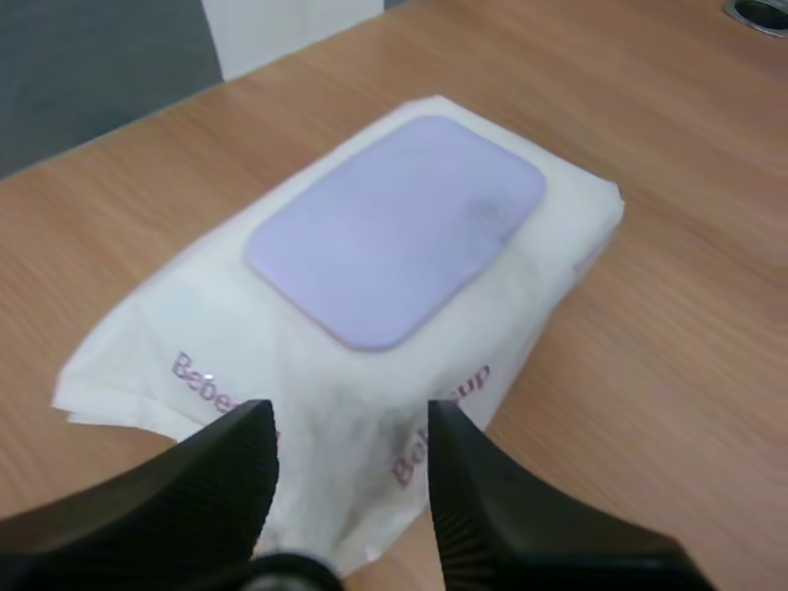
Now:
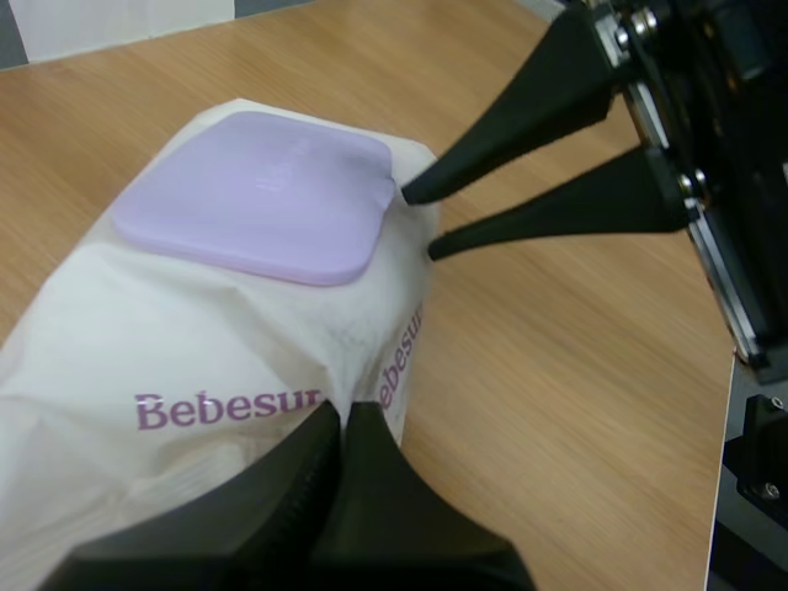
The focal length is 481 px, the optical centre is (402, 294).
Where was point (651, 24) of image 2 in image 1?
out of view
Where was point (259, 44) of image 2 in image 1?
[406, 33]
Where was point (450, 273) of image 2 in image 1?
[606, 248]
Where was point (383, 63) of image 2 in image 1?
[527, 34]
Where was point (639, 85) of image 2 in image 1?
out of view
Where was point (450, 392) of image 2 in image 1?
[610, 367]
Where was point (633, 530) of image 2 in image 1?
out of view
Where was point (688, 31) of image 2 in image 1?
out of view
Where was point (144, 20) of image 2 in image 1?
[309, 28]
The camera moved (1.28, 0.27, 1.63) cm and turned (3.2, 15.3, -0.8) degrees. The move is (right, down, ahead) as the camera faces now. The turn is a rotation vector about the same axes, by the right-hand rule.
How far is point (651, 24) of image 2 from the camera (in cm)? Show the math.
Same point in image 1: out of view, so can't triangulate
Depth ≈ 11.7 cm
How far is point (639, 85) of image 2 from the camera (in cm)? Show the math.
Same point in image 1: out of view, so can't triangulate
Depth ≈ 12.8 cm
